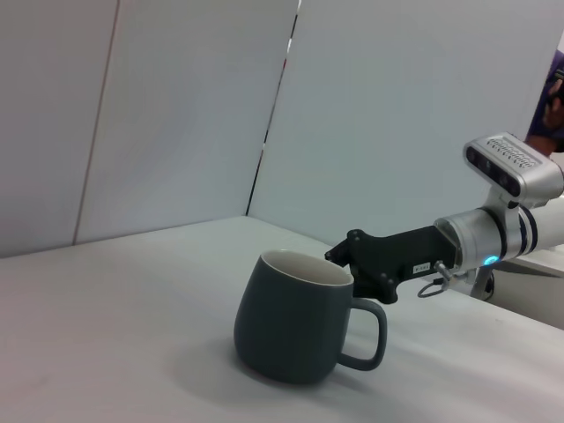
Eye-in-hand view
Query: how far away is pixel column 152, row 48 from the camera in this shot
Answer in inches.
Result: around 23.7 in
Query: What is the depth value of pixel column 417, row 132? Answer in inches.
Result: around 34.4 in
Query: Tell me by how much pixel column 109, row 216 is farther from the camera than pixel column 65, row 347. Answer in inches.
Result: around 9.5 in
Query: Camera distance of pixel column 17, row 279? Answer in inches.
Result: around 19.2 in
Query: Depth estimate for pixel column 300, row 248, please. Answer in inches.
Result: around 34.2 in
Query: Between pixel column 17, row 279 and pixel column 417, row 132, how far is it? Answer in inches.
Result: around 24.9 in
